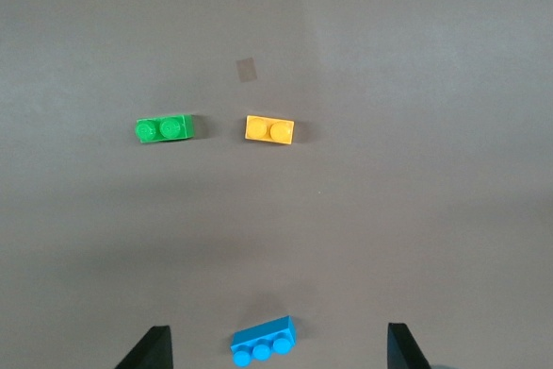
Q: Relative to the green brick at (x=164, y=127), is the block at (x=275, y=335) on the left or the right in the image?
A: Right.
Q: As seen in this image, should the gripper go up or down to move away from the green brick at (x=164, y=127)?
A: Down.
